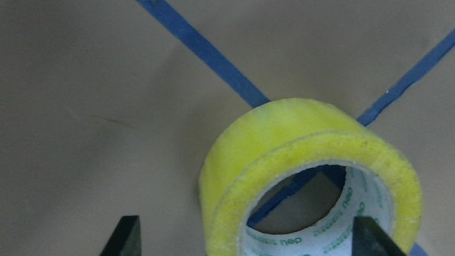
Q1. From the wrist camera view, how far is the tape at <288, 136> from the fingertips?
A1. Around 1.8 inches.

